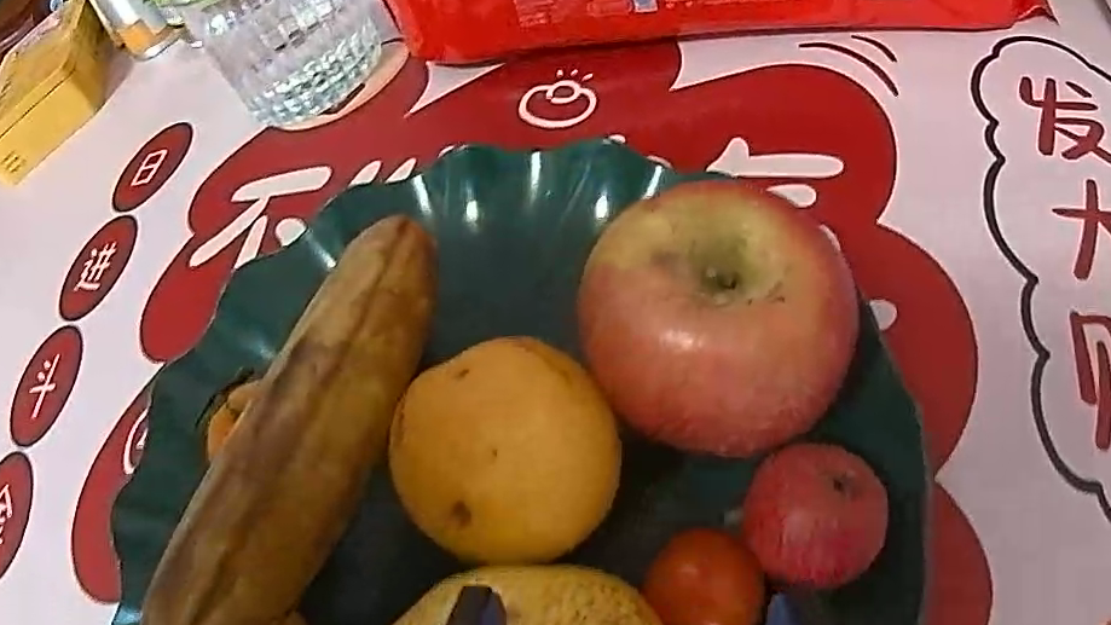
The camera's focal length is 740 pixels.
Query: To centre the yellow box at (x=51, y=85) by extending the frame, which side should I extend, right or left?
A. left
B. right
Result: A.
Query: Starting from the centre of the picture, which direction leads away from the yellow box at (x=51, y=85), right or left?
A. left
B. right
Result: B.
